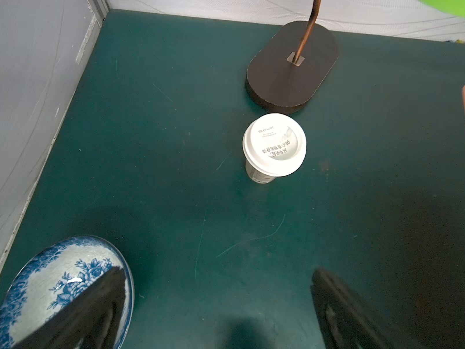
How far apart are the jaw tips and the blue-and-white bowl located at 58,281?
The blue-and-white bowl located at 58,281 is 21.9 cm away.
